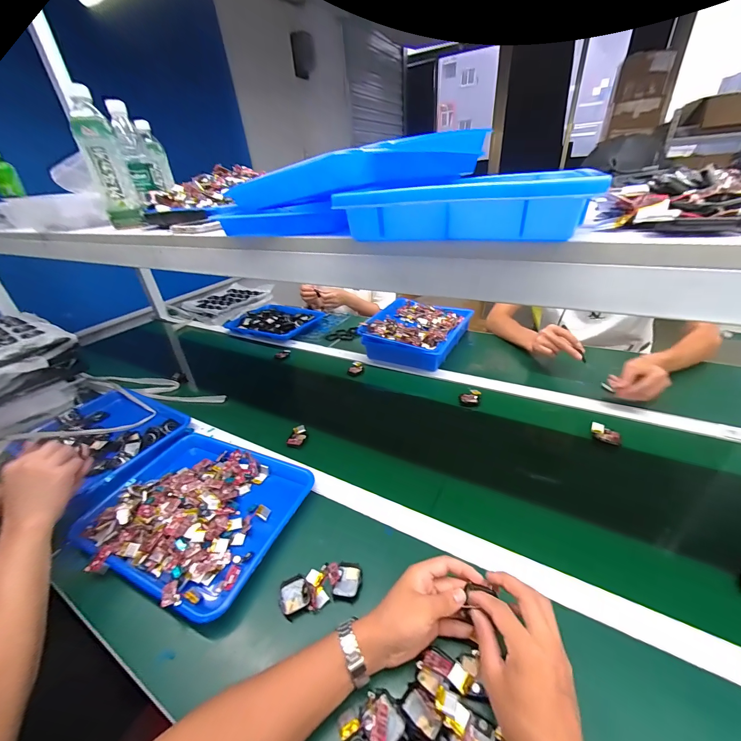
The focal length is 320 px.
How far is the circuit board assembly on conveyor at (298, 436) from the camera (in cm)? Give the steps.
Edges: (302, 424), (290, 447)
True span ≈ 5.6 cm
Span in the image = √((302 − 290)² + (447 − 424)²) = 26 px
Depth = focal length × true span ÷ span in the image = 320 × 5.6 ÷ 26 = 68.9 cm
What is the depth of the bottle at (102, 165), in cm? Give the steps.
Edges: (71, 83), (133, 227)
True span ≈ 27.9 cm
Span in the image = √((133 − 71)² + (227 − 83)²) = 157 px
Depth = focal length × true span ÷ span in the image = 320 × 27.9 ÷ 157 = 56.9 cm
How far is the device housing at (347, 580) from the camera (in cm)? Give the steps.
Edges: (353, 564), (342, 600)
True span ≈ 5.3 cm
Span in the image = √((353 − 342)² + (600 − 564)²) = 38 px
Depth = focal length × true span ÷ span in the image = 320 × 5.3 ÷ 38 = 44.6 cm
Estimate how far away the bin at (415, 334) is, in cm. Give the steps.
Edges: (360, 326), (458, 343)
True span ≈ 31.9 cm
Span in the image = √((458 − 360)² + (343 − 326)²) = 99 px
Depth = focal length × true span ÷ span in the image = 320 × 31.9 ÷ 99 = 103.1 cm
